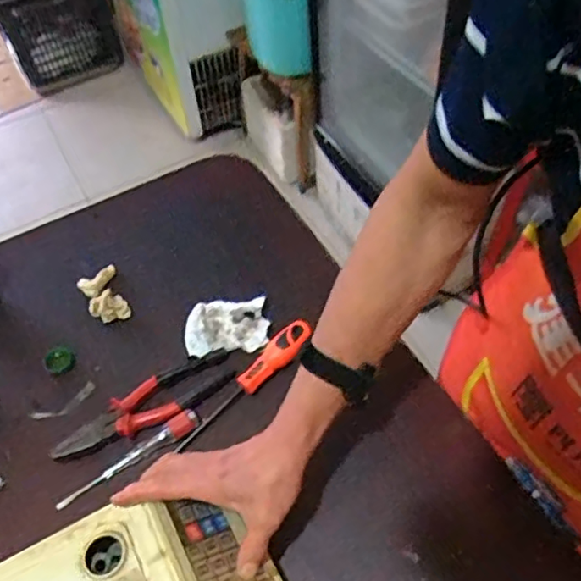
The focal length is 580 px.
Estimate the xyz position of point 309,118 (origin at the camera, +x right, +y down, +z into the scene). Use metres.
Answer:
(0.055, -0.495, 1.668)

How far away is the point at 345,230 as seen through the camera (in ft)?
5.617

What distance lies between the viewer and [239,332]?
0.696 metres

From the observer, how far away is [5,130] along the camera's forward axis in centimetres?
221.5

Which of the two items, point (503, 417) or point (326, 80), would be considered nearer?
point (503, 417)

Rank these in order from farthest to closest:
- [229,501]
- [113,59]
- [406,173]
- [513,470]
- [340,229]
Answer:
[113,59] → [340,229] → [513,470] → [229,501] → [406,173]

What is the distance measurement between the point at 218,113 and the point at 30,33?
0.807 metres

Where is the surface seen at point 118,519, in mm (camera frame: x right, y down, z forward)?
(-153, 204, 514)

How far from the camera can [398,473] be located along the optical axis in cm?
60.5

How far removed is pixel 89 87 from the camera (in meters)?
2.354

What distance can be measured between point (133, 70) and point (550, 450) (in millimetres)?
2399

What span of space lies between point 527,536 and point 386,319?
0.269 m

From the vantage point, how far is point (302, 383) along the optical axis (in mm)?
506

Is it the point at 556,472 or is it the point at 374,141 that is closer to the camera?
the point at 556,472

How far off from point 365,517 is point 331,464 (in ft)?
0.202

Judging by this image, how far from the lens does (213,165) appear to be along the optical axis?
93.7 cm

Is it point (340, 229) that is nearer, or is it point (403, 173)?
point (403, 173)

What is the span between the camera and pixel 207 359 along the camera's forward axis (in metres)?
0.684

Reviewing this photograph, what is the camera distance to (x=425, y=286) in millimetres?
479

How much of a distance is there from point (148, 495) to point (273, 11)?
4.516ft

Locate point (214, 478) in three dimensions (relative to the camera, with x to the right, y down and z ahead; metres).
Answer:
(-0.066, 0.162, 0.500)

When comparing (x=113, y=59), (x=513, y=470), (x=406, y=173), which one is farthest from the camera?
(x=113, y=59)

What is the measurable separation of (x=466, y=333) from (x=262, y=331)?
239 millimetres
